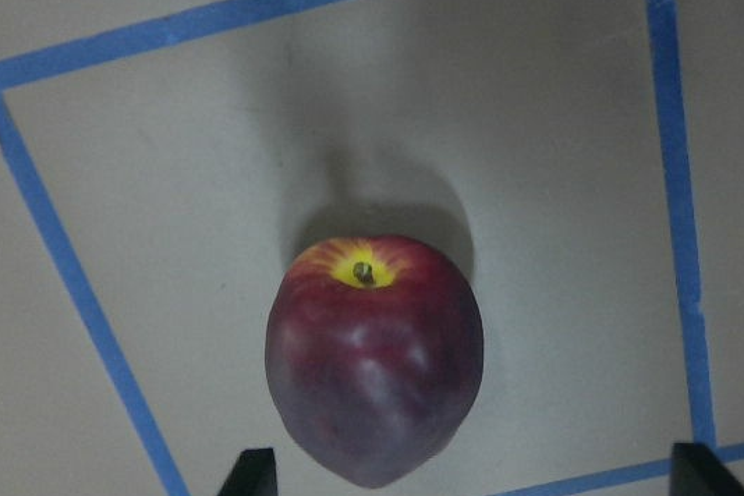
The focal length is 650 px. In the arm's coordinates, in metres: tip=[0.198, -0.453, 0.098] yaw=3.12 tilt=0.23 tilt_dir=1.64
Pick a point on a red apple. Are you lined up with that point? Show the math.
Red apple: pixel (376, 330)
Going straight down, the gripper lands at: (455, 361)
Offset right in the picture ~ -0.024 m
Offset up in the picture ~ 0.013 m
Picture right, in the arm's axes = (cos(yaw), sin(yaw)) = (cos(3.12), sin(3.12)) = (-1.000, 0.022)
Picture up, in the arm's axes = (-sin(yaw), cos(yaw)) = (-0.022, -1.000)
Move = offset right * picture right + offset up * picture up = -0.024 * (-1.000, 0.022) + 0.013 * (-0.022, -1.000) = (0.024, -0.014) m
Goal = tip + move = (0.198, -0.453) + (0.024, -0.014) = (0.222, -0.467) m
Distance to move = sqrt(0.024**2 + (-0.014)**2) = 0.028 m
Lined up (within 0.02 m)? 0.028 >= 0.02, so no
